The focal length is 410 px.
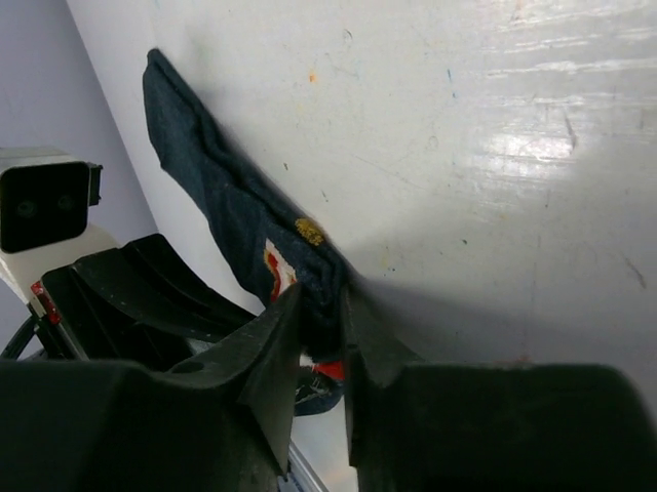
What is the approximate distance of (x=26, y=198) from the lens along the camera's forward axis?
180 mm

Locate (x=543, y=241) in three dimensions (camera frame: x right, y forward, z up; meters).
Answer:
(0.038, 0.074, 0.000)

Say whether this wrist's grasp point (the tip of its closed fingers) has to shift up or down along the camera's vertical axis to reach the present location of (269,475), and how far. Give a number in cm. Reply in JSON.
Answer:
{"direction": "down", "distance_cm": 3.1}

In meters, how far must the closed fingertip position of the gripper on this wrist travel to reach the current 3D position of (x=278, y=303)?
0.03

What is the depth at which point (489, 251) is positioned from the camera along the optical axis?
0.282 ft

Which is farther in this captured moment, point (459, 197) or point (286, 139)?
point (286, 139)

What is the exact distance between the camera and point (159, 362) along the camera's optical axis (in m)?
0.19

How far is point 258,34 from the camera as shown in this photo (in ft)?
0.43

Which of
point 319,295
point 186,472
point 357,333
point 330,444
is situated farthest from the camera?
point 330,444

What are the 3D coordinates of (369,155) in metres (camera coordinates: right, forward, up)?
(0.009, 0.108, 0.024)

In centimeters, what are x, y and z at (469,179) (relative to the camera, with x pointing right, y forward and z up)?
(2.7, 8.3, 1.3)

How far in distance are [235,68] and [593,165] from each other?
13.5 centimetres

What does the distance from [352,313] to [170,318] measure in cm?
10.3

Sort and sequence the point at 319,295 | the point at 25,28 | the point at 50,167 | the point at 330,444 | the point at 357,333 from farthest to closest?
1. the point at 25,28
2. the point at 330,444
3. the point at 50,167
4. the point at 319,295
5. the point at 357,333

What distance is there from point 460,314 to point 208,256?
0.29 meters

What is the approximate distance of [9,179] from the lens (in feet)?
0.56

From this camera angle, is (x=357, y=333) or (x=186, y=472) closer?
(x=186, y=472)

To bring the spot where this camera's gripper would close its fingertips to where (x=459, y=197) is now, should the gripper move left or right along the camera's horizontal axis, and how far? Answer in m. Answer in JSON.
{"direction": "right", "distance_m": 0.032}

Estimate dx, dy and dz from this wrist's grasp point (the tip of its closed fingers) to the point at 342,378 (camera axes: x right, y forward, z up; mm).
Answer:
(8, 5, -33)

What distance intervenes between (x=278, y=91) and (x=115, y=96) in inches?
16.22

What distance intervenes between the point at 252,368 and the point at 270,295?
104 mm

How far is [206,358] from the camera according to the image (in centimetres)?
8.0

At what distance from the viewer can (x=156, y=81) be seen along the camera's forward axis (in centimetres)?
21.8

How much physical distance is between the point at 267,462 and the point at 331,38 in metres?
0.10

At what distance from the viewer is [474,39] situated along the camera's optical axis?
2.75 inches

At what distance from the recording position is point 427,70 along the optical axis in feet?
0.27

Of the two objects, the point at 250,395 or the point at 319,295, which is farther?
the point at 319,295
